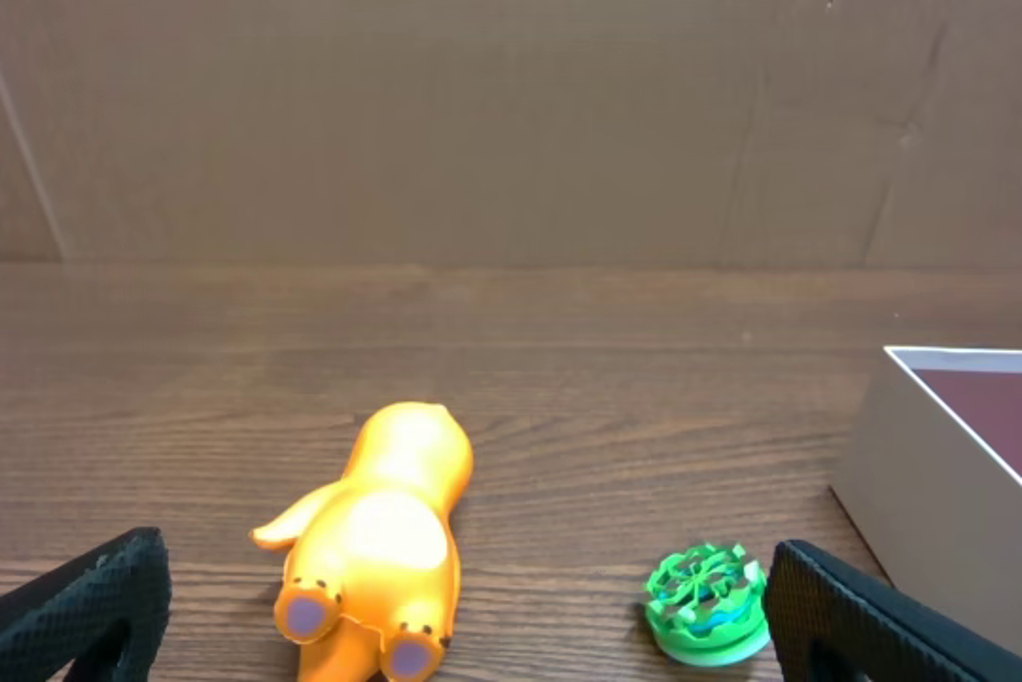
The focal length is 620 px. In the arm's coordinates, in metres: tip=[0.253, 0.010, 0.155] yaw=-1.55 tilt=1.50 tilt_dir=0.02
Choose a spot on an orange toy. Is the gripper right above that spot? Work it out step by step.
Orange toy: at (366, 605)
Where the gripper would land: below the image
Offset right in the image ≈ -0.036 m
Offset up in the image ≈ 0.077 m
Image right, in the arm's axes = (cos(yaw), sin(yaw)) = (cos(-1.55), sin(-1.55)) = (0.021, -1.000)
Image up, in the arm's axes = (-sin(yaw), cos(yaw)) = (1.000, 0.021)
Move = offset right × image right + offset up × image up = -0.036 × (0.021, -1.000) + 0.077 × (1.000, 0.021) = (0.076, 0.038) m
Goal = tip + move = (0.253, 0.010) + (0.076, 0.038) = (0.329, 0.048) m
Length of the move = √(0.076² + 0.038²) = 0.085 m
Lined up (within 0.02 m)? 0.085 ≥ 0.02, so no
